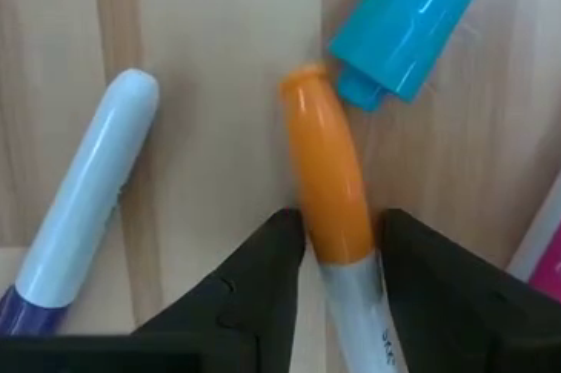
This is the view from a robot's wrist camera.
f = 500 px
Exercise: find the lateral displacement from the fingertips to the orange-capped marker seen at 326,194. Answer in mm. 4 to the left
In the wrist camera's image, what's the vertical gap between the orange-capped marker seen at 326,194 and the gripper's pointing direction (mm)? 17 up
